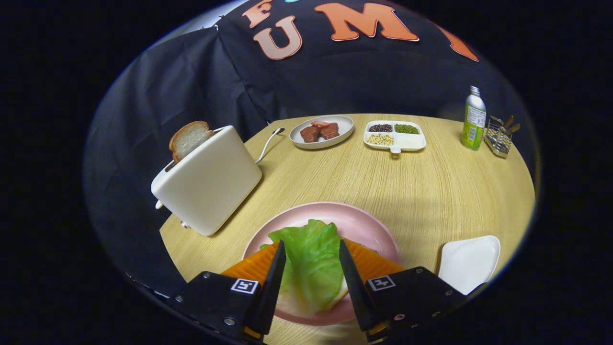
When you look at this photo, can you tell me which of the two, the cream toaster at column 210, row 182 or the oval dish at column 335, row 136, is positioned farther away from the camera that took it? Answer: oval dish
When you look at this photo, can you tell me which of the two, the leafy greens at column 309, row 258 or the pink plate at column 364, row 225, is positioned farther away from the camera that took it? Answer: pink plate
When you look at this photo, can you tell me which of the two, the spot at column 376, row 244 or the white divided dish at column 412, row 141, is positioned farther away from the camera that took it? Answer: white divided dish at column 412, row 141
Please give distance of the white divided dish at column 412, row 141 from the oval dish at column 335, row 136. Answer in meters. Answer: 0.202
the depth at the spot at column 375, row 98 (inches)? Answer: 21.6
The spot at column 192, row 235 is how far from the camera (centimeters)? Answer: 29.5
